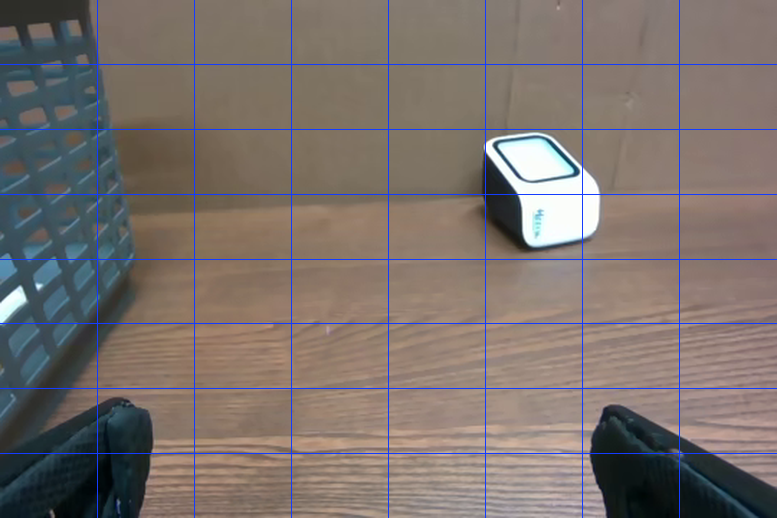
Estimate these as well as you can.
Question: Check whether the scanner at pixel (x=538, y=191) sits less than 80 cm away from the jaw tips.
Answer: yep

